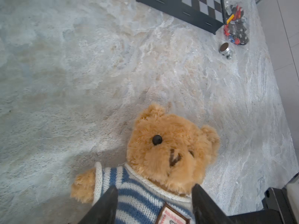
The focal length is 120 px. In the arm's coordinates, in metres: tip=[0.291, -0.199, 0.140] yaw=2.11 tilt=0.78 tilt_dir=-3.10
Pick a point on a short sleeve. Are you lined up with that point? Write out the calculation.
Short sleeve: at (108, 178)
Spot straight below the gripper: (128, 173)
Error right in the image ≈ -0.022 m
Error up in the image ≈ -0.006 m
Image right, in the arm's axes = (cos(yaw), sin(yaw)) = (cos(2.11), sin(2.11)) = (-0.513, 0.858)
Image up, in the arm's axes = (-sin(yaw), cos(yaw)) = (-0.858, -0.513)
Move = error right * image right + error up * image up = -0.022 * (-0.513, 0.858) + (-0.006) * (-0.858, -0.513) = (0.016, -0.016) m
New position = tip + move = (0.291, -0.199) + (0.016, -0.016) = (0.307, -0.215) m
Distance to move = sqrt(0.016^2 + (-0.016)^2) = 0.023 m
Lined up (within 0.02 m)? 0.023 >= 0.02, so no
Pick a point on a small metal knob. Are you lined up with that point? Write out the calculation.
Small metal knob: at (225, 49)
Spot straight below the gripper: (128, 173)
Error right in the image ≈ 0.277 m
Error up in the image ≈ 0.285 m
Image right, in the arm's axes = (cos(yaw), sin(yaw)) = (cos(2.11), sin(2.11)) = (-0.513, 0.858)
Image up, in the arm's axes = (-sin(yaw), cos(yaw)) = (-0.858, -0.513)
Move = error right * image right + error up * image up = 0.277 * (-0.513, 0.858) + 0.285 * (-0.858, -0.513) = (-0.387, 0.091) m
New position = tip + move = (0.291, -0.199) + (-0.387, 0.091) = (-0.096, -0.108) m
Distance to move = sqrt((-0.387)^2 + 0.091^2) = 0.398 m
Lined up (within 0.02 m)? 0.398 >= 0.02, so no
